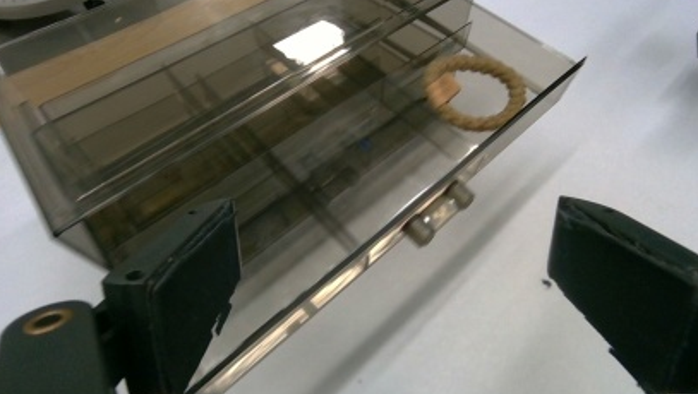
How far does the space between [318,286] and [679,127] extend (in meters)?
0.320

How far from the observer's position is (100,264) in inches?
5.93

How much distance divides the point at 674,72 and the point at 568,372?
0.287 meters

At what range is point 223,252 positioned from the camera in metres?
0.087

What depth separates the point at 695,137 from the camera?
0.275 m

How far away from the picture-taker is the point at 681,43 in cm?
33.4

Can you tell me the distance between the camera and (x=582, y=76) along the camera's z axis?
1.030 feet

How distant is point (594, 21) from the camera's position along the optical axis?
1.168 feet

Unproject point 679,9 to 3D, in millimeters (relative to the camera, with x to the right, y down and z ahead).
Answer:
(330, -187, 362)

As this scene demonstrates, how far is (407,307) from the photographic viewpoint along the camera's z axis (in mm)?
214

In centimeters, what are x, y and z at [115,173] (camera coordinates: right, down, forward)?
(-9.4, -0.9, 14.9)

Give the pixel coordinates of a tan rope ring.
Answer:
(474, 91)

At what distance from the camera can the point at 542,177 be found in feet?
0.850

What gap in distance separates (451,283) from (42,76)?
0.242 metres

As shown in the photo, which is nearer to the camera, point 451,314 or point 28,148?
point 28,148

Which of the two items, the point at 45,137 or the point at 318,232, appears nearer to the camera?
the point at 45,137

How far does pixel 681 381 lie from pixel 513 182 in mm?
206

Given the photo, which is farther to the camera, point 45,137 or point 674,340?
point 45,137
